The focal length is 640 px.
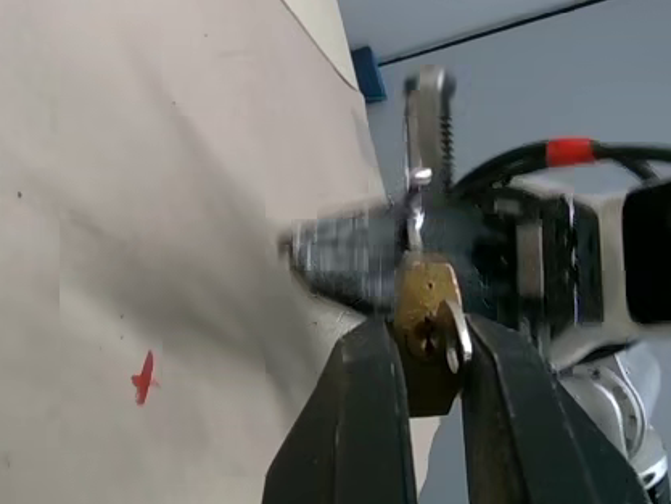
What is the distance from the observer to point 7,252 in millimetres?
132

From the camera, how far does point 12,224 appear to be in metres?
0.14

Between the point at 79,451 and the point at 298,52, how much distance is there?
384mm

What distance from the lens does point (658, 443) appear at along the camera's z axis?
0.886ft

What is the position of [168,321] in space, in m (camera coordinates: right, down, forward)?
(-0.049, 0.020, 0.187)

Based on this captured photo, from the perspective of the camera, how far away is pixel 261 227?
28.9cm

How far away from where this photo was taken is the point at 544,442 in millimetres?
66

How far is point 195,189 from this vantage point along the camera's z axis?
0.23m

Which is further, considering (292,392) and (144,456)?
(292,392)

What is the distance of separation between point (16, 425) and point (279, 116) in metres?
0.28

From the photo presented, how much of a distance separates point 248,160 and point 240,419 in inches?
5.06

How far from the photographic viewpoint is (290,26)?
1.535 ft

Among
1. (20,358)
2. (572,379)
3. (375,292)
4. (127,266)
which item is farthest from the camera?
(572,379)

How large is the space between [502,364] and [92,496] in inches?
3.90

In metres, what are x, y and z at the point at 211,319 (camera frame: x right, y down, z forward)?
(-0.041, 0.023, 0.215)

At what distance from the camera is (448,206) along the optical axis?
17.9cm

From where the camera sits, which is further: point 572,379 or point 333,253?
point 572,379

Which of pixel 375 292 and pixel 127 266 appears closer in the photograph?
pixel 375 292

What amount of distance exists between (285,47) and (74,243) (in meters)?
0.32

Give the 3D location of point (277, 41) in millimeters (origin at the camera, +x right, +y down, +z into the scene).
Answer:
(-37, -134, 417)

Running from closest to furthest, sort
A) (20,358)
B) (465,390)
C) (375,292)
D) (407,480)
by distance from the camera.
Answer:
(407,480) < (465,390) < (20,358) < (375,292)

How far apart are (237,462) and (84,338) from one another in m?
0.08

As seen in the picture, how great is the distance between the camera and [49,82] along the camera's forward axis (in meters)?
0.16
